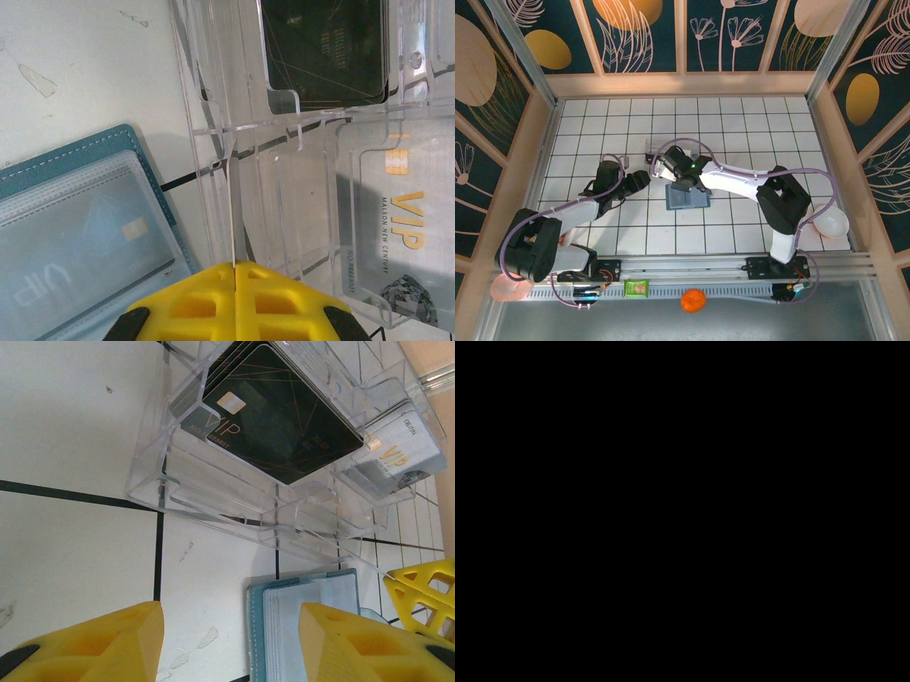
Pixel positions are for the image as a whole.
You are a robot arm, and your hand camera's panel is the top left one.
The distance between the lens and the credit card @ (92, 241) is 127 millimetres.
The camera depth at the spot at pixel (419, 223) is 117 millimetres.
Judging by eye, the spot at pixel (255, 207) is 175 millimetres from the camera.
The depth of the spot at pixel (328, 93) is 124 millimetres.
The spot at pixel (208, 183) appears at a camera distance of 160 millimetres.
The z-distance from the camera to the spot at pixel (110, 146) is 128 millimetres.
The 3D distance between the credit card @ (92, 241) and the spot at pixel (110, 146) comes to 45 millimetres.
The distance between the lens and the spot at pixel (439, 124) is 107 millimetres.
